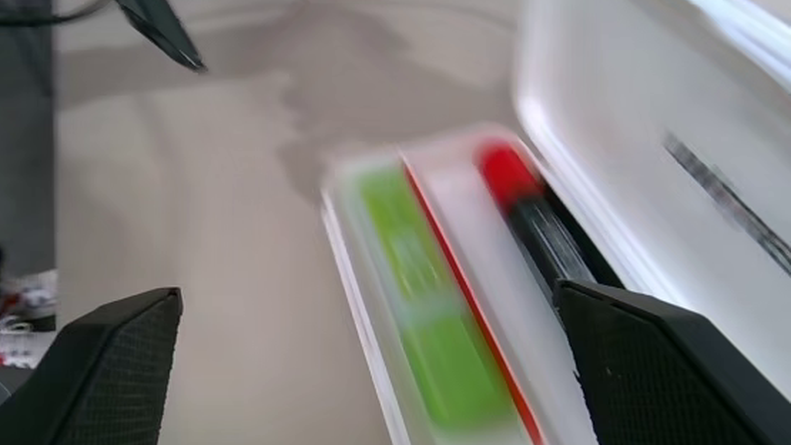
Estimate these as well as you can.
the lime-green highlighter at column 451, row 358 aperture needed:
23mm
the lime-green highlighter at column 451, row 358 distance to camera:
169mm
